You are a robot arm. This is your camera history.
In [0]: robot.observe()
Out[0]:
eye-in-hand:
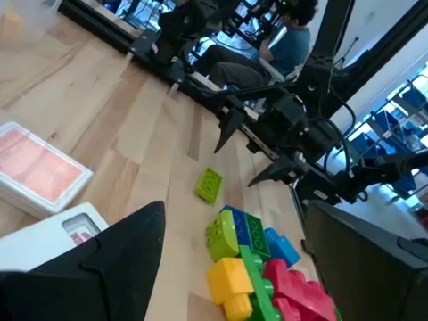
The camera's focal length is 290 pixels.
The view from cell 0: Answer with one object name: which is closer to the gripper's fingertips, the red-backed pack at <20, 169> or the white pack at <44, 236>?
the white pack
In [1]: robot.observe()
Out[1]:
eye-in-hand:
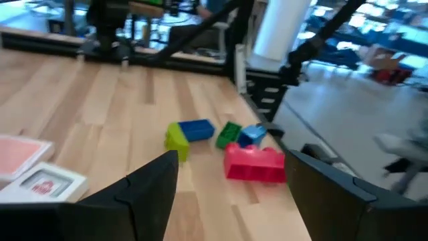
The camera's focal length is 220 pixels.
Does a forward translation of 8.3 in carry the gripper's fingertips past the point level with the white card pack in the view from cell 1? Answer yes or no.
yes
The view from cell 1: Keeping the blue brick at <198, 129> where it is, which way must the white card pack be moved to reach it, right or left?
right
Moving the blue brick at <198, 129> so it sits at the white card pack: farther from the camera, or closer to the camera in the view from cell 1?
closer
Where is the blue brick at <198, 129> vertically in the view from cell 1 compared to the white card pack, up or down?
up
